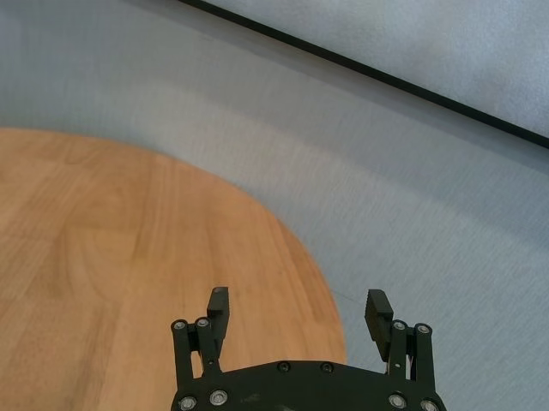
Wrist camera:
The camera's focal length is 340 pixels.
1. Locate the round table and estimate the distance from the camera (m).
(103, 239), 0.36 m
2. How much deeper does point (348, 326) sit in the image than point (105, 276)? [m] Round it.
0.31 m
